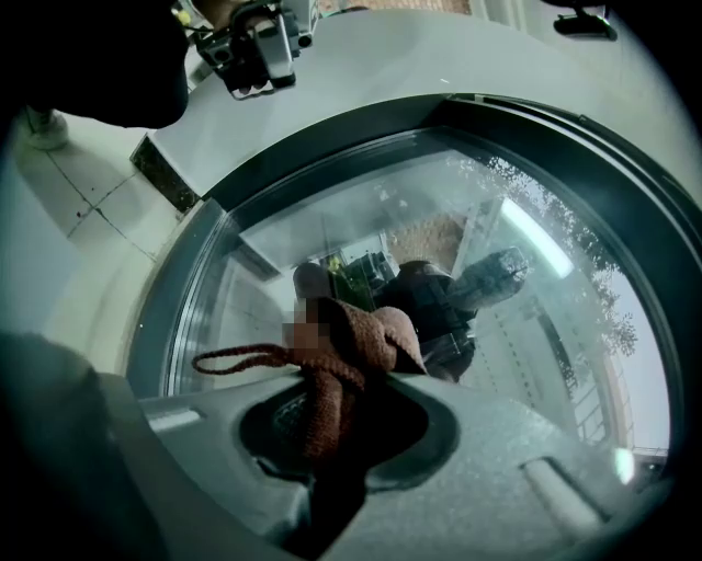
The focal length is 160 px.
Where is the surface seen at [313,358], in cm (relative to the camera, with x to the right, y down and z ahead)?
(-2.2, 4.2, 8.5)

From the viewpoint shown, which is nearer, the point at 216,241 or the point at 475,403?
the point at 475,403

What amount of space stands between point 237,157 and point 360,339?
1.928ft

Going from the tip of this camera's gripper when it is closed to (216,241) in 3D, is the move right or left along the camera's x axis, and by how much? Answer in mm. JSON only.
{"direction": "left", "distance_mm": 448}

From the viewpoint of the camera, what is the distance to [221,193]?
424 millimetres

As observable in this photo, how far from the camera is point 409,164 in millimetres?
448

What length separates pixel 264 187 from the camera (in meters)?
0.455

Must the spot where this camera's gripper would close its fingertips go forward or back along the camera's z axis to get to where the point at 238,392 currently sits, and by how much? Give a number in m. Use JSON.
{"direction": "back", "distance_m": 0.052}

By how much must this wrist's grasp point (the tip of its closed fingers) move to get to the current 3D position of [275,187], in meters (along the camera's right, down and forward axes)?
(-0.240, -0.358, 0.357)

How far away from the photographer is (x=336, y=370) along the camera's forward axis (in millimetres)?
81

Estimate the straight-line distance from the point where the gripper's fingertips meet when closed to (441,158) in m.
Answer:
0.631

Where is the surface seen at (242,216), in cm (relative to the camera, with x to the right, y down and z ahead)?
(-39.7, -23.9, 51.4)

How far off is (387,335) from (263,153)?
559mm

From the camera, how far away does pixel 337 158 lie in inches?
16.45

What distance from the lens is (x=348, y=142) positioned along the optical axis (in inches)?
15.22

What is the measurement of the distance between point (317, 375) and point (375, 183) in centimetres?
55.9

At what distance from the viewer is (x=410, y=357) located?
0.298ft

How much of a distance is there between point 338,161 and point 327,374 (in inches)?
21.02

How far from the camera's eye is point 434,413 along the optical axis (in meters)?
0.049

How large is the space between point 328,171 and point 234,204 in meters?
0.342

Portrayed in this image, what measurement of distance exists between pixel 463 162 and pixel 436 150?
0.319 feet

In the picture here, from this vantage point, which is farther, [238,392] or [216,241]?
[216,241]

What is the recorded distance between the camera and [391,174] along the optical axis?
471 mm

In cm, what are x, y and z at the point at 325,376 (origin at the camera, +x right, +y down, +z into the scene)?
(-1.4, 4.9, 8.0)
